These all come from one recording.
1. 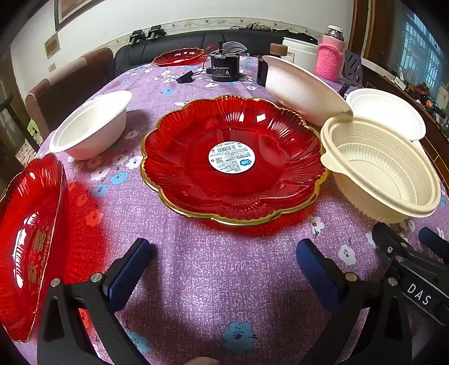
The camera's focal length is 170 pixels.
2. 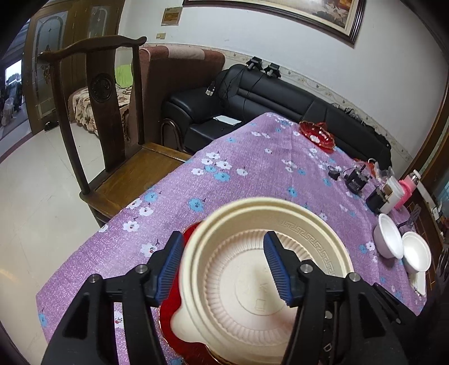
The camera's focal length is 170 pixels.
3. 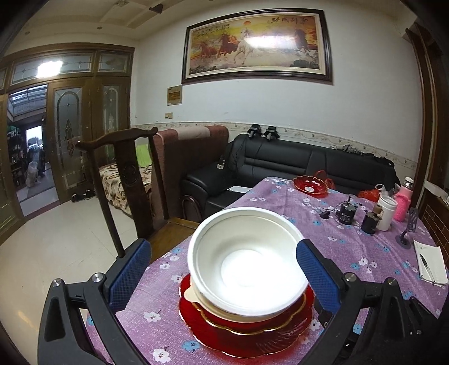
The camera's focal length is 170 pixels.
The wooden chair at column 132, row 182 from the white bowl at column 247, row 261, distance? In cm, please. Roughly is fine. 64 cm
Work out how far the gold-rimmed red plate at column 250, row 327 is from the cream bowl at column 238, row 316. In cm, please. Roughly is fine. 3 cm
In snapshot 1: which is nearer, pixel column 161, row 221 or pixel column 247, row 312 pixel column 247, row 312
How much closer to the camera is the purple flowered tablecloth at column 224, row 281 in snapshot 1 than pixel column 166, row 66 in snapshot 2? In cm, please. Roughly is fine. 82 cm
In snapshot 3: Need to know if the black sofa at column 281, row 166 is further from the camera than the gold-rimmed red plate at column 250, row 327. yes
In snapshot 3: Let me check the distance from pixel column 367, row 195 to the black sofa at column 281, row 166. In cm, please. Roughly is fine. 84 cm
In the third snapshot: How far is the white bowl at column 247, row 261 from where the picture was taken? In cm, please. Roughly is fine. 23 cm
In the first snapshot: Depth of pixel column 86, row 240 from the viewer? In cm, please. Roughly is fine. 11 cm
